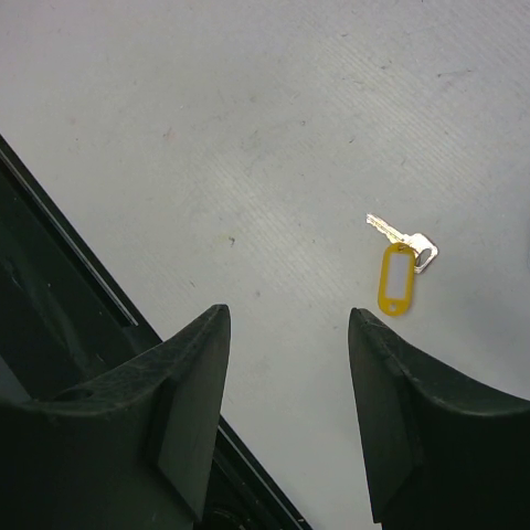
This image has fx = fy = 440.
Does the long yellow tag seen at (399,258) have a width larger than 4.2 cm?
=> no
Which 3D move takes the small metal key seen at (417,242) to the long yellow tag seen at (399,258), stated as camera left/right, up/down and forward/back distances? (in cm) Use signs: + is right and down and forward.
=> -1.3, +1.1, -0.4
